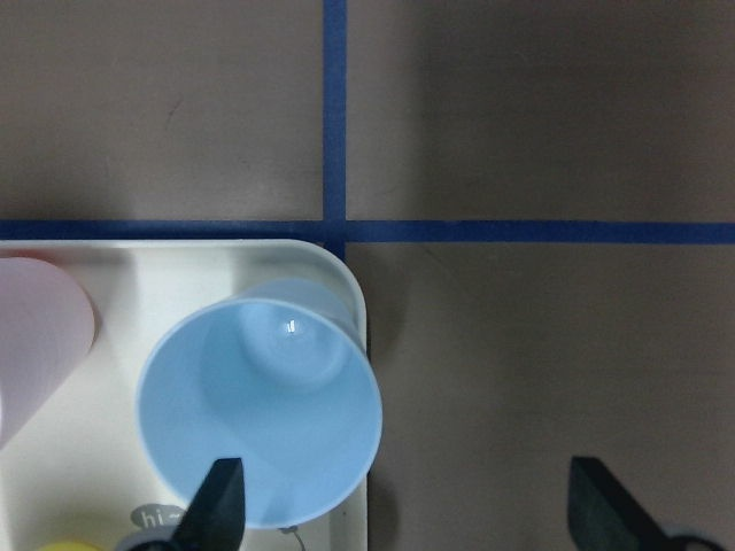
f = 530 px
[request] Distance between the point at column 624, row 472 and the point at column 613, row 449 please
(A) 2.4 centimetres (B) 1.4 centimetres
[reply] B
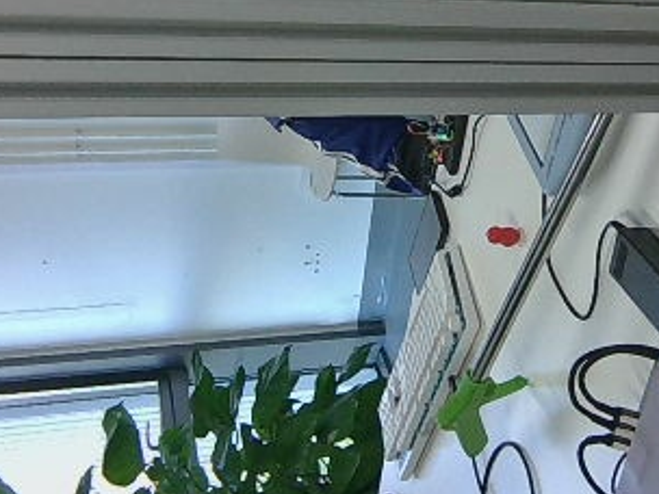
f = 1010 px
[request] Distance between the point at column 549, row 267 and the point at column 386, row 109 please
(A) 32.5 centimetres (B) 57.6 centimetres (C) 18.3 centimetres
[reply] B
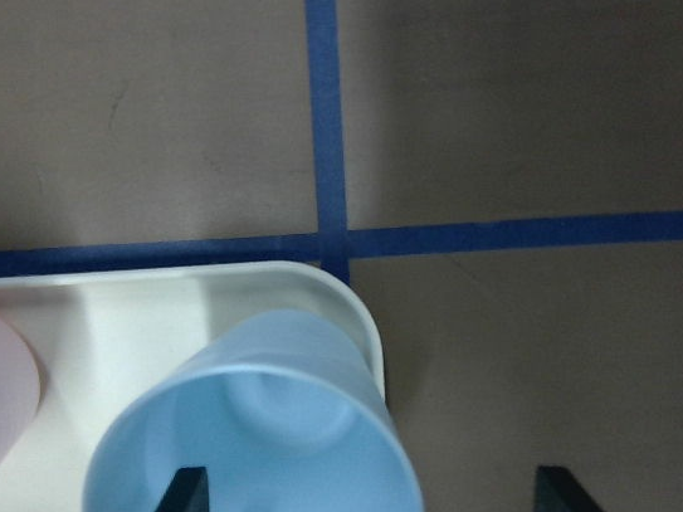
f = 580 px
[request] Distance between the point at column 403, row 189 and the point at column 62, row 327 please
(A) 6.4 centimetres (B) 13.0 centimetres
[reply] B
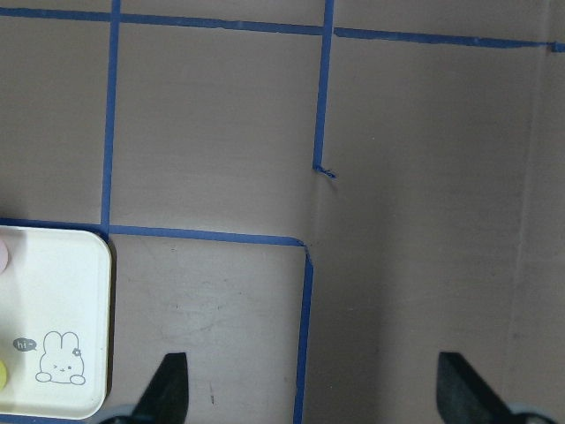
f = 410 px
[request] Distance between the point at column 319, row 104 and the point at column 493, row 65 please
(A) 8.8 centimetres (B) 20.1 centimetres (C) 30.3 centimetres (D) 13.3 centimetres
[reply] B
